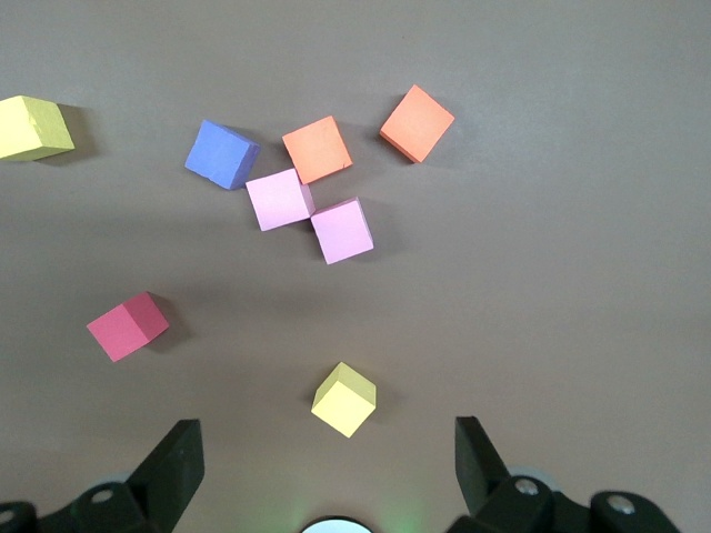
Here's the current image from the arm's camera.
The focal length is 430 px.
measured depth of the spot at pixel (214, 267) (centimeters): 59
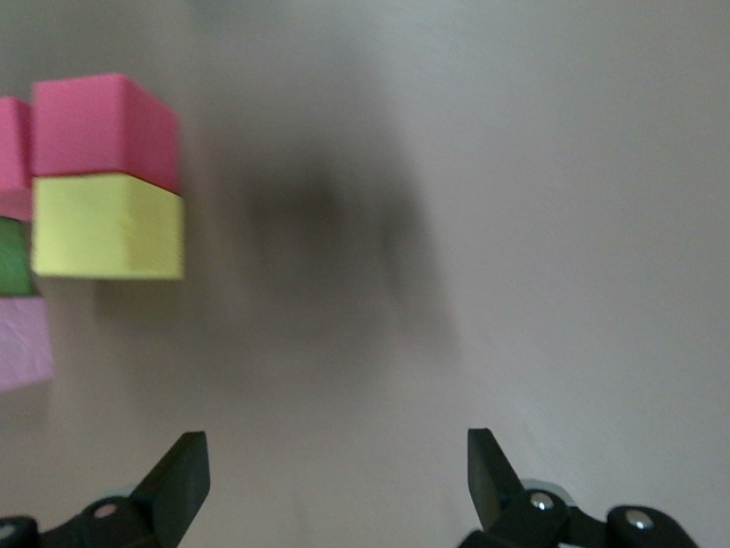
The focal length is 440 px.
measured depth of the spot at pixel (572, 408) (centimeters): 27
